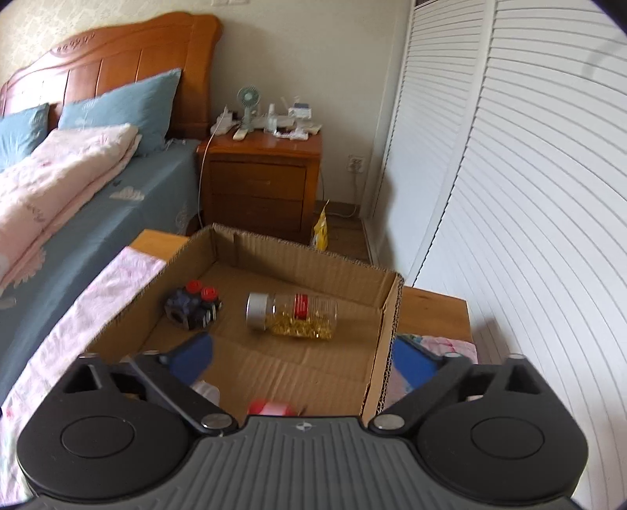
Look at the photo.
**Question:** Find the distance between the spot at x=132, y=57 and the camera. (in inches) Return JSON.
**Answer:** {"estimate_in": 35.9}

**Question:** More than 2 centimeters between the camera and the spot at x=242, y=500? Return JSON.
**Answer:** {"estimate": true}

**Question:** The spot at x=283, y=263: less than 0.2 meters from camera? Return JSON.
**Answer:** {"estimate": false}

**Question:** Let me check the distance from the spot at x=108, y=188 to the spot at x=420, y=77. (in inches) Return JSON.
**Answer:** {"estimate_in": 45.8}

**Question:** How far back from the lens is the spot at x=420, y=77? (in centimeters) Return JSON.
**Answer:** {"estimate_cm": 85.5}

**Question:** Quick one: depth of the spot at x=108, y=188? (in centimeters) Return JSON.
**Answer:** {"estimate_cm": 76.9}

